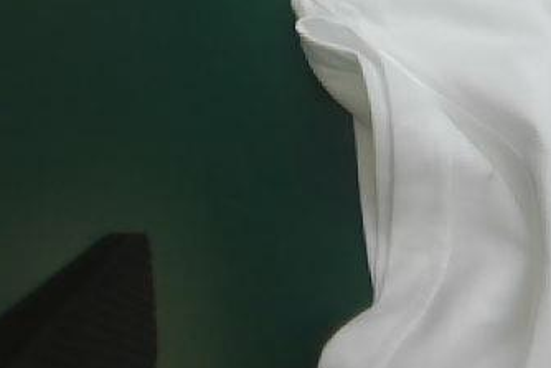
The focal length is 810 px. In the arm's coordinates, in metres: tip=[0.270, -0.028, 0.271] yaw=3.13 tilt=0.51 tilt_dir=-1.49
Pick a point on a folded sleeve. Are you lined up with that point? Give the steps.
Folded sleeve: at (429, 215)
Where the gripper would land: (407, 232)
Gap right in the image ≈ 0.009 m
Gap up in the image ≈ 0.006 m
Image right, in the arm's axes = (cos(yaw), sin(yaw)) = (cos(3.13), sin(3.13)) = (-1.000, 0.012)
Image up, in the arm's axes = (-sin(yaw), cos(yaw)) = (-0.012, -1.000)
Move = gap right × image right + gap up × image up = 0.009 × (-1.000, 0.012) + 0.006 × (-0.012, -1.000) = (-0.009, -0.006) m
New position = tip + move = (0.270, -0.028) + (-0.009, -0.006) = (0.261, -0.034) m
Distance to move = √((-0.009)² + (-0.006)²) = 0.011 m
Lined up (within 0.02 m)? 0.011 < 0.02, so yes
